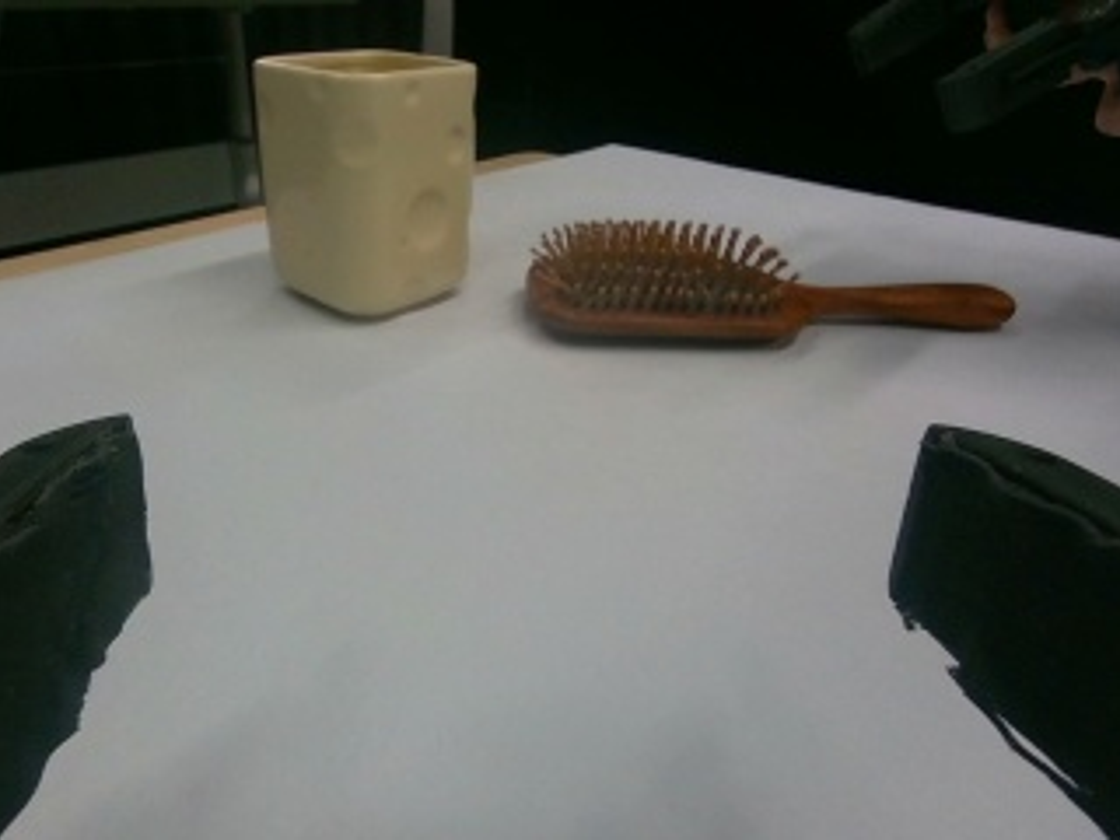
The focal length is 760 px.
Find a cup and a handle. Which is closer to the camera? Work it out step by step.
Cup: at (362, 110), depth ≈ 31.4 cm
Handle: at (936, 306), depth ≈ 36.7 cm
Compare the depths: 31.4 < 36.7
Closer: cup
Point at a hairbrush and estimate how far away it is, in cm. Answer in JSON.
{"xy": [624, 278], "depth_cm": 35.3}
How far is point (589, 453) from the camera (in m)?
0.273
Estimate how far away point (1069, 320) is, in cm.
38.9
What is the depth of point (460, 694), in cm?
18.3
